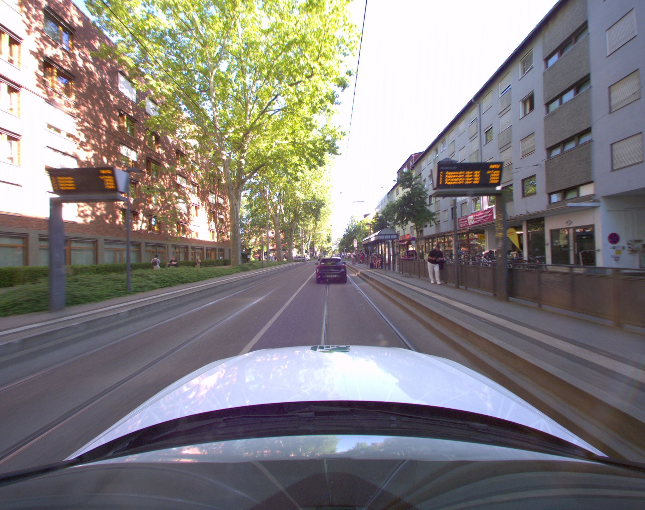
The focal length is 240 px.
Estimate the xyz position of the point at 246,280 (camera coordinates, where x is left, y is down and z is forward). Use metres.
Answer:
(4.74, 1.56, 14.14)

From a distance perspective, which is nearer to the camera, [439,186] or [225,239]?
[439,186]

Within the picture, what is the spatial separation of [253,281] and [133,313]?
28.8 ft

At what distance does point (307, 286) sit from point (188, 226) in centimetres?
2786

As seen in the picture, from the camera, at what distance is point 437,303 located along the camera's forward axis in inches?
224

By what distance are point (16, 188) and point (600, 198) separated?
108 ft

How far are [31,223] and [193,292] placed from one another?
52.3ft

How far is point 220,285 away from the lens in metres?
10.8

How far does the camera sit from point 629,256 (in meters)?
12.1

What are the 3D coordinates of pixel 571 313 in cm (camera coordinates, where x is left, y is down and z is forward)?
(-481, 115, 474)

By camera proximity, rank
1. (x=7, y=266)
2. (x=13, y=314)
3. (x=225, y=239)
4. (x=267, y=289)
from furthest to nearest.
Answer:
(x=225, y=239) > (x=7, y=266) > (x=267, y=289) > (x=13, y=314)

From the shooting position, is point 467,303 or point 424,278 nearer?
point 467,303

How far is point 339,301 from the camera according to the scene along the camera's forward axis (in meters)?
7.90

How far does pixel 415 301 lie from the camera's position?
6.15m

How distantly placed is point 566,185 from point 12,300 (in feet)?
77.4

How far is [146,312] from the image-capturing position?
21.1 ft

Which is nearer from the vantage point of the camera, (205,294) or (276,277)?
(205,294)

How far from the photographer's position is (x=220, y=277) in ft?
50.2

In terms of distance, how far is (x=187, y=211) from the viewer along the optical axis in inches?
1288

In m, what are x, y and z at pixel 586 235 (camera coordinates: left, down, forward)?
(-16.05, -1.07, 14.94)

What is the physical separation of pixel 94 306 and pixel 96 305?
0.32 m

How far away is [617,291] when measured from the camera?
3.86 m

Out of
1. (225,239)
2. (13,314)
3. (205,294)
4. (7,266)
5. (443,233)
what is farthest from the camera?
(225,239)
